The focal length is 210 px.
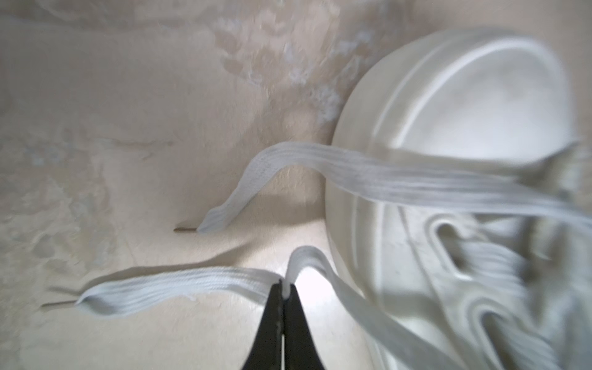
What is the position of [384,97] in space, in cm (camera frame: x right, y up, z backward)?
(3.9, 3.0, -8.1)

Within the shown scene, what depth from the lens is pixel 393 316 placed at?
87 mm

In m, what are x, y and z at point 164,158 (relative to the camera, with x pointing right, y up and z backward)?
(-0.068, 0.011, -0.118)

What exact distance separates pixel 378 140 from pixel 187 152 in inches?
3.89

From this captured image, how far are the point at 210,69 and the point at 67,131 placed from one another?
0.086 metres

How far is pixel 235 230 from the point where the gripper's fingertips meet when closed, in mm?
48

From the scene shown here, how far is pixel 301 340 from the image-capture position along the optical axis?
2.47 inches

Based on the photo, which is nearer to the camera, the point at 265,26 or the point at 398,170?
the point at 398,170

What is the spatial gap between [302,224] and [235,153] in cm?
5.6

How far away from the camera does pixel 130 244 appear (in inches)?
4.90

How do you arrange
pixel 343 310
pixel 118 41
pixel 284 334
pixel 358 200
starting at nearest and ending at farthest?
1. pixel 284 334
2. pixel 358 200
3. pixel 118 41
4. pixel 343 310

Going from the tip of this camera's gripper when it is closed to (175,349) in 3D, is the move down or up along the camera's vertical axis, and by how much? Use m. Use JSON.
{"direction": "down", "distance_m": 0.054}

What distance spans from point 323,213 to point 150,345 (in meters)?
0.138

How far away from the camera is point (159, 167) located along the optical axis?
0.119 meters

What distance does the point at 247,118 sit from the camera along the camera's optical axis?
11.7 cm

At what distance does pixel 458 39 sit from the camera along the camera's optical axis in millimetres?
71

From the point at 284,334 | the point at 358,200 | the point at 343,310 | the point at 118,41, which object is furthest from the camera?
the point at 343,310

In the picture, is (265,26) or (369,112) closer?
(369,112)

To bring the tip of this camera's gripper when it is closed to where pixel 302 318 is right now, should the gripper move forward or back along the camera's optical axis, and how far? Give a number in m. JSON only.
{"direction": "back", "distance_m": 0.023}

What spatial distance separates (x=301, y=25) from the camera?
111 millimetres

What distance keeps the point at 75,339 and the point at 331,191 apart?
18.4 centimetres

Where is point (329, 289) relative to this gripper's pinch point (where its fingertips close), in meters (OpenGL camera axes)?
(0.030, -0.016, -0.038)

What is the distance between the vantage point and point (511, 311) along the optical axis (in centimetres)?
6.8

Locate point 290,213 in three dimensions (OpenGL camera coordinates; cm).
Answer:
(0.4, -1.9, -12.5)

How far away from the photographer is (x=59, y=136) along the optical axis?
0.378 feet

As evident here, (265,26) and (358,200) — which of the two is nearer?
(358,200)

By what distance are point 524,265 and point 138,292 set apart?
18.4 cm
